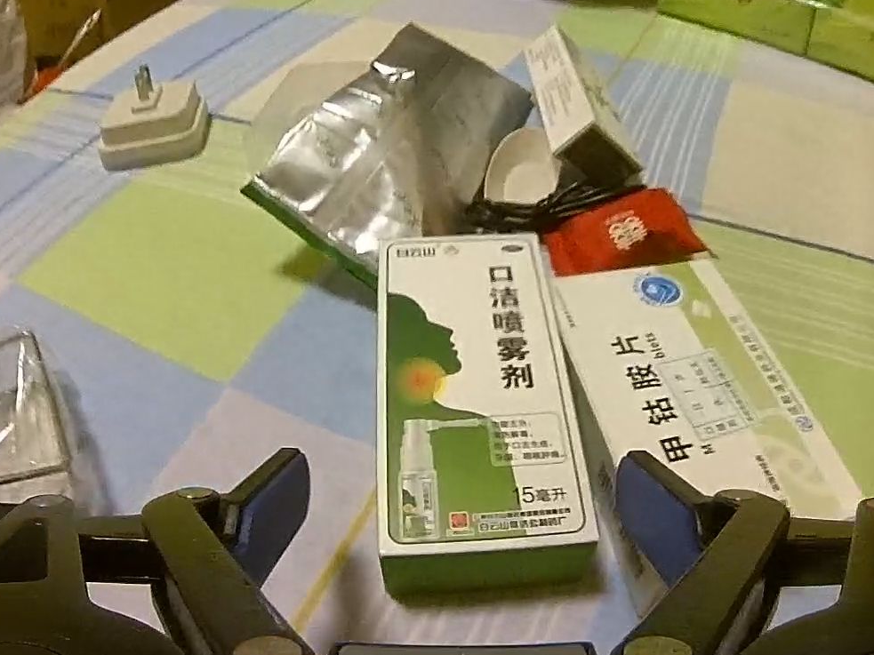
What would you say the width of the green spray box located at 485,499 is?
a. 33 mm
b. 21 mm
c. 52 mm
c.

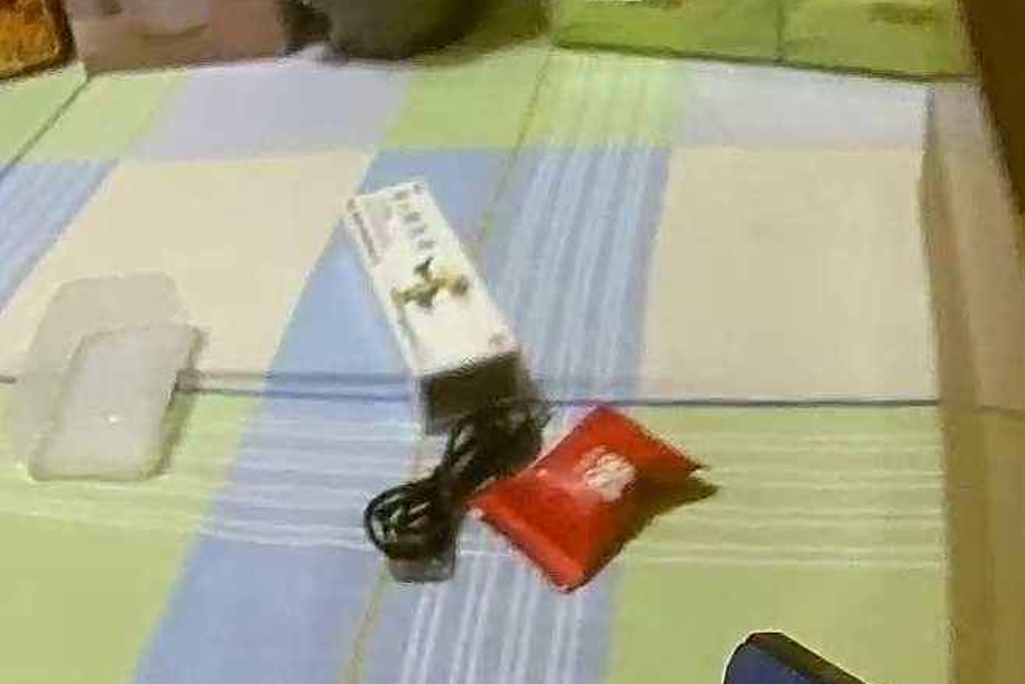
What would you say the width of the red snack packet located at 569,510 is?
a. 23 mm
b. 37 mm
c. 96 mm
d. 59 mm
b.

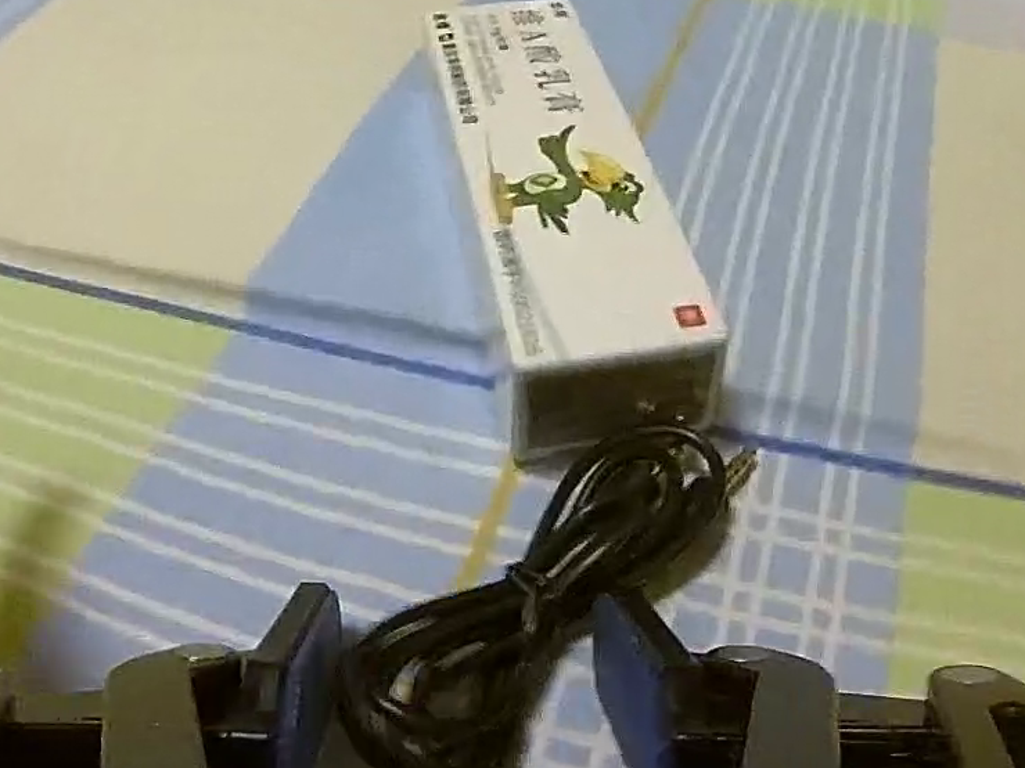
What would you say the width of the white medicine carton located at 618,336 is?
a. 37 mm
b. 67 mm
a.

